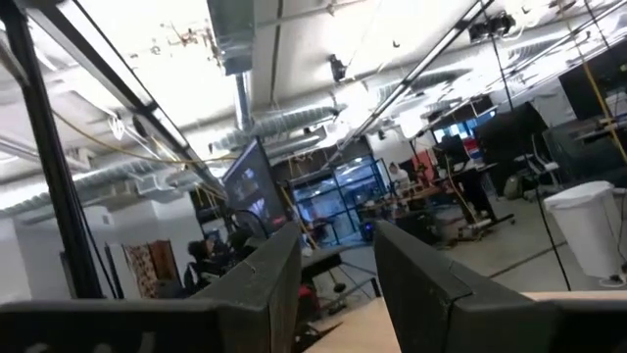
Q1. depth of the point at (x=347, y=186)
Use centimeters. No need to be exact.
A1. 540

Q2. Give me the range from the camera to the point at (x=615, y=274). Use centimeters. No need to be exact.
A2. 223

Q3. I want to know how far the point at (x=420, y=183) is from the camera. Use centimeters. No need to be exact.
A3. 515

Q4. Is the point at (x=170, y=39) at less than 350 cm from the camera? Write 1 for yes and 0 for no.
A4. 1

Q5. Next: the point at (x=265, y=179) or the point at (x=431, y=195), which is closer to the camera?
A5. point at (x=265, y=179)

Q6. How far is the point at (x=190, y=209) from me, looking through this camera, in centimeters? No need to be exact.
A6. 483

